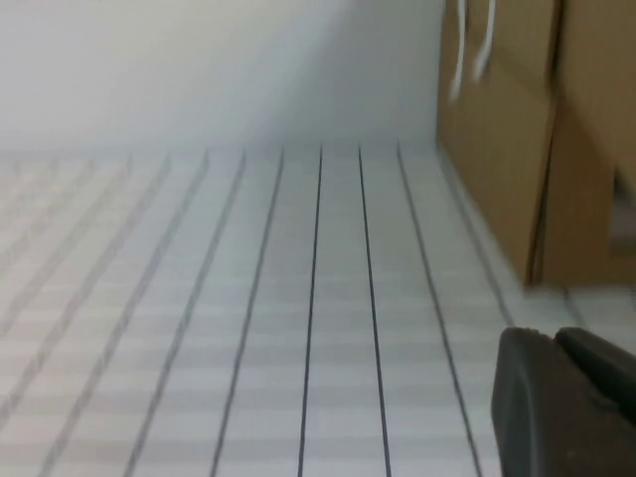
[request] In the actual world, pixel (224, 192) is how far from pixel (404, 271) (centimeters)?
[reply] 23.2cm.
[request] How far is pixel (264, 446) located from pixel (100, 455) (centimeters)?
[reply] 8.9cm.
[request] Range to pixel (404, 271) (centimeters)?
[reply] 46.5cm.
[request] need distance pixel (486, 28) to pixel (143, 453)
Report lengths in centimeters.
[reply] 40.4cm.
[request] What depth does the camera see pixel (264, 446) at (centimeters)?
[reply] 32.9cm.
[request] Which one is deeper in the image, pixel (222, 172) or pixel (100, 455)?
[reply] Pixel (222, 172).
